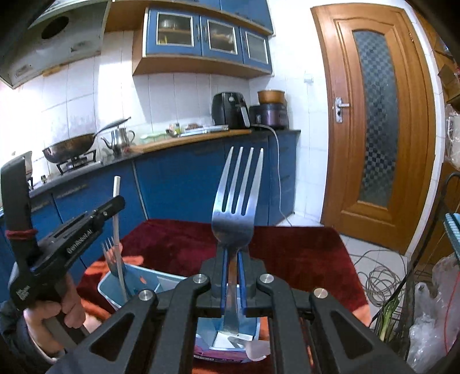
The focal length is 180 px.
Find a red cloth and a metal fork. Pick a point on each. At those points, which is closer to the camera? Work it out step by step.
Red cloth: at (310, 257), depth: about 31.9 cm
Metal fork: at (232, 229), depth: about 10.8 cm
Comparison: 10.8 < 31.9
Closer: metal fork
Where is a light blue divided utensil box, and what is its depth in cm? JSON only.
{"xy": [224, 349], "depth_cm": 12.6}
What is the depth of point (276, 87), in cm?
128.5
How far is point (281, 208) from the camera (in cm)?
144.9
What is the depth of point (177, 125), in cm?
110.9
